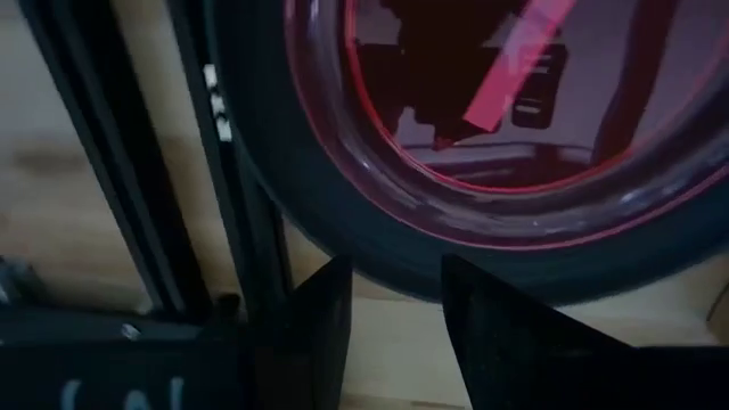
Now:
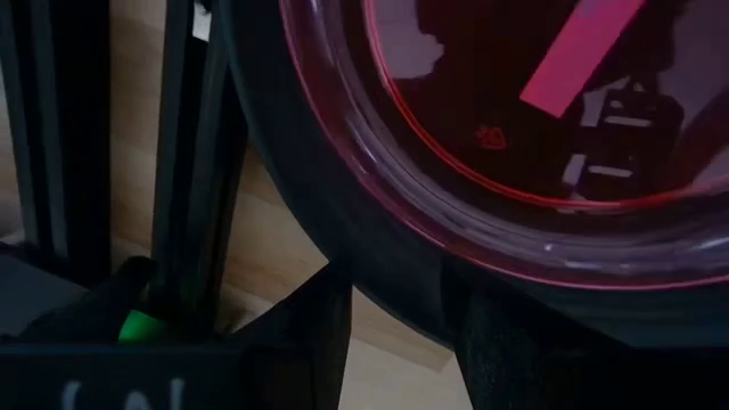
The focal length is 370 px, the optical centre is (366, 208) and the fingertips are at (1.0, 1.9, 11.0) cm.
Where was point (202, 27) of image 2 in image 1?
[225, 133]
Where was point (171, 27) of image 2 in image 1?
[204, 135]
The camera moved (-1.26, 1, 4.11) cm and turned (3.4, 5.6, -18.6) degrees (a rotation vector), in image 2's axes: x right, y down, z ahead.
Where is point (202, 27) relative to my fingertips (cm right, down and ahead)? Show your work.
Same point in image 1: (225, 133)
Lens distortion: small
With the camera's turn undone = (225, 133) rotated by (-3.4, -5.6, 18.6) degrees = (214, 105)
Parallax in y = 105 - 27 = 78 px
Pixels from centre = 105 - 208 = -103 px
Depth = (focal length * move down - pixels from centre * move ahead) / parallax = (370 * 1 - (-103) * 4.11) / 78 = (370 - (-423.33)) / 78 = 793.33 / 78 = 10.2 cm
Right of the camera = (x - centre x) * depth / focal length = (202 - 366) * 10.2 / 370 = -4.5 cm
Down from the camera = (y - centre y) * depth / focal length = (27 - 208) * 10.2 / 370 = -5.0 cm
From the fingertips = (right, down, depth) - fingertips = (-4.5, -5.0, 10.2) - (1.0, 1.9, 11.0) = (-5.5, -6.9, -0.8) cm
Is that point where the fingertips would close? no
